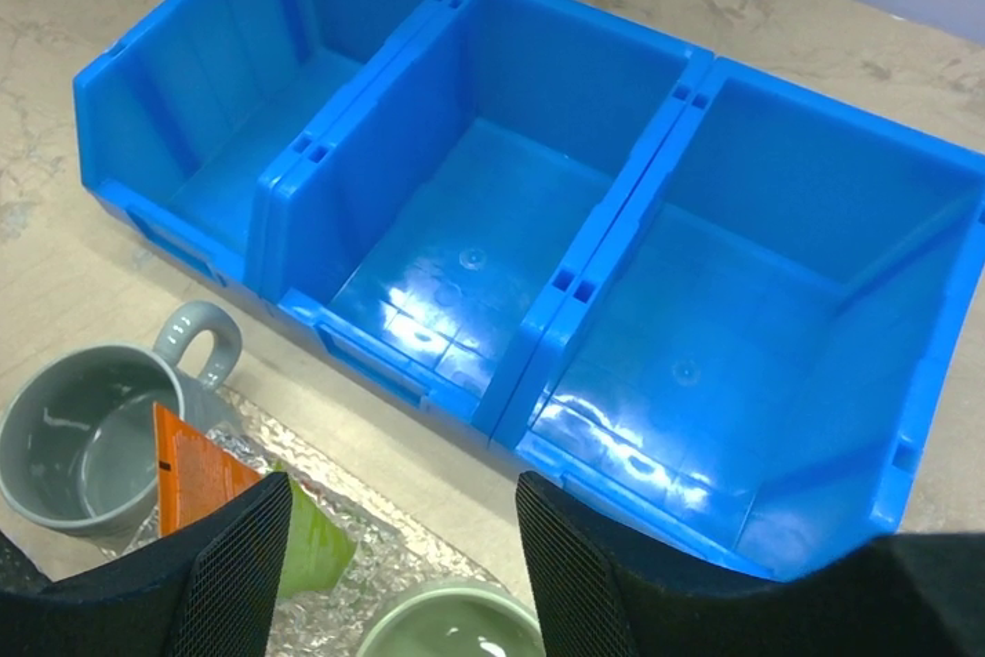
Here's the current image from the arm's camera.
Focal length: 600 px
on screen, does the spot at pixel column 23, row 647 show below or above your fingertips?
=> below
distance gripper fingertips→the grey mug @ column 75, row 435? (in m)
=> 0.269
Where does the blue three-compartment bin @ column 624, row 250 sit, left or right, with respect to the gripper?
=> right
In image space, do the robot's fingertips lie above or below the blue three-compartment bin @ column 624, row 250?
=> below
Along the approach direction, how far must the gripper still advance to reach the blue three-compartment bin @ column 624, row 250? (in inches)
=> 5.8
